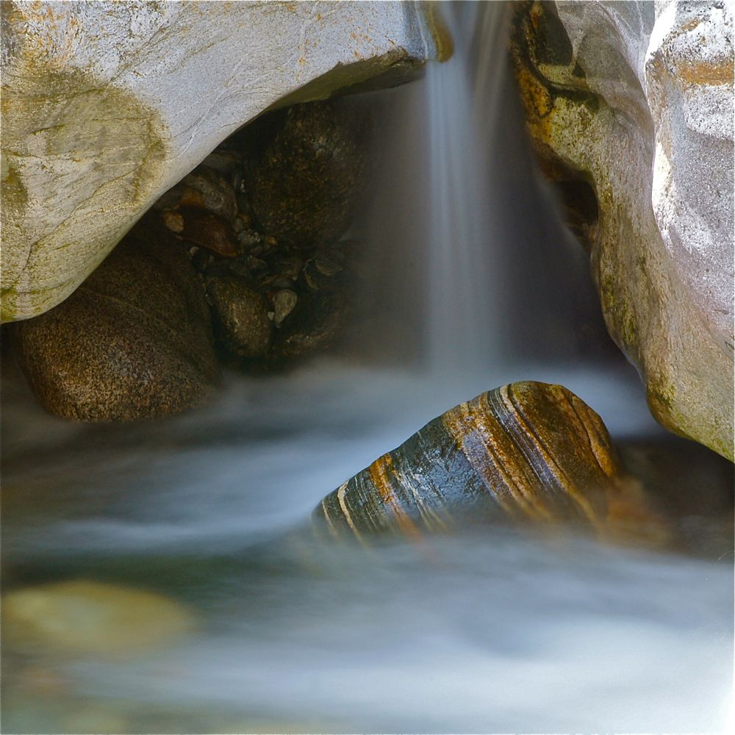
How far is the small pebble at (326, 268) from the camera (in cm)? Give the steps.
Opposite edges: (314, 259), (339, 272)
Real span ~ 17.4 cm
Span in the image = sqrt((339 - 314)**2 + (272 - 259)**2) = 28 px
Focal length ~ 860 px
Depth = focal length * real span / span in the image = 860 * 17.4 / 28 = 534.4 cm
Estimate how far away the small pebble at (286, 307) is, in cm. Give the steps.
Opposite edges: (295, 292), (274, 323)
Real span ~ 22.6 cm
Span in the image = sqrt((295 - 274)**2 + (323 - 292)**2) = 37 px
Depth = focal length * real span / span in the image = 860 * 22.6 / 37 = 525.3 cm
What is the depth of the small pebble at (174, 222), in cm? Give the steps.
Opposite edges: (176, 211), (176, 233)
Real span ~ 13.2 cm
Span in the image = 233 - 211 = 22 px
Depth = focal length * real span / span in the image = 860 * 13.2 / 22 = 516.0 cm
